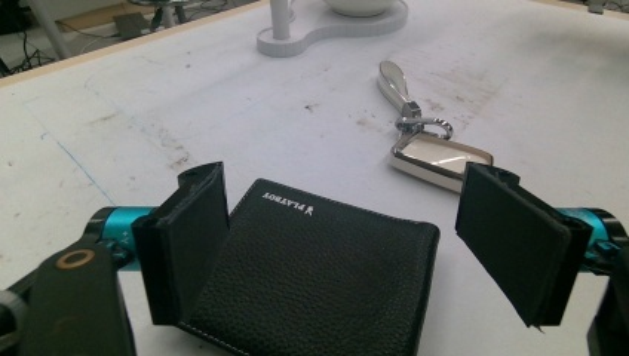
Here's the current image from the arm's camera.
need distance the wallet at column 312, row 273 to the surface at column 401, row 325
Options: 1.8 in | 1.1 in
1.8 in
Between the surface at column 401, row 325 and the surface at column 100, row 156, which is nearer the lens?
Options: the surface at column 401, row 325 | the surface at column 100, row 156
the surface at column 401, row 325
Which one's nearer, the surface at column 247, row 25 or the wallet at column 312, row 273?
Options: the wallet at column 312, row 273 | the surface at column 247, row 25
the wallet at column 312, row 273
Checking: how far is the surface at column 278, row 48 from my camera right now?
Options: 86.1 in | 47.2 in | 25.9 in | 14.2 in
14.2 in
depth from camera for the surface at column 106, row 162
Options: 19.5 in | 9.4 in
9.4 in
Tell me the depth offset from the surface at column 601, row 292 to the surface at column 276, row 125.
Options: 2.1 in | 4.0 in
4.0 in
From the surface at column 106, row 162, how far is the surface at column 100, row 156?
0.4 in.
